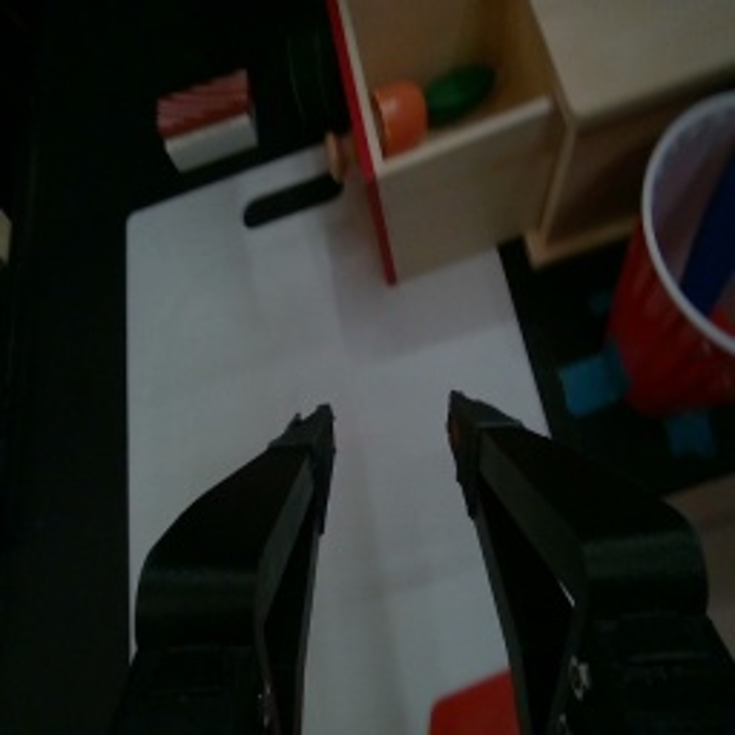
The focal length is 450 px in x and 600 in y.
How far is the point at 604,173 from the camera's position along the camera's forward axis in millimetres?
249

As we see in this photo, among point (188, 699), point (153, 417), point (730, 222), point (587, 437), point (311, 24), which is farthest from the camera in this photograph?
point (311, 24)

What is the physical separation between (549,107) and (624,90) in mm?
32

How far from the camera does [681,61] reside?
204 millimetres

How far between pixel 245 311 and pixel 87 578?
167 millimetres

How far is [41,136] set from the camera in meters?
0.415

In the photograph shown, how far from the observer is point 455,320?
0.301 m

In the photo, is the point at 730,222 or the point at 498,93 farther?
the point at 498,93

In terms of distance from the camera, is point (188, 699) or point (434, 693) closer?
point (188, 699)

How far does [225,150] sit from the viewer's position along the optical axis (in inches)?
14.44

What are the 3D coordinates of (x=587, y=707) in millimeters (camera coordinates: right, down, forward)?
(36, 42, 73)

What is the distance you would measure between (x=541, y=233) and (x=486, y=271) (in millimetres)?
39

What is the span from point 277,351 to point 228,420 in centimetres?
4.8

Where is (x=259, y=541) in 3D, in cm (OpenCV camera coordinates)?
(-1.8, 2.2, 7.7)

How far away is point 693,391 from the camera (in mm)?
213

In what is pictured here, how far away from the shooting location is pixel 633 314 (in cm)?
21.8

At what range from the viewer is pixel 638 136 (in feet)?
0.749

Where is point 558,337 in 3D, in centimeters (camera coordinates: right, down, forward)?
(12.2, -1.5, 28.6)

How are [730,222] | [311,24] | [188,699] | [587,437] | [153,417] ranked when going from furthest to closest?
[311,24] > [153,417] > [587,437] > [730,222] > [188,699]

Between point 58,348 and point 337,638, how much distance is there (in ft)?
0.897

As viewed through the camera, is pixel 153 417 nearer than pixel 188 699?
No

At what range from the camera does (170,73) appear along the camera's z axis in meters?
0.411

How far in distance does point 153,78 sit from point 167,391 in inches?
9.41
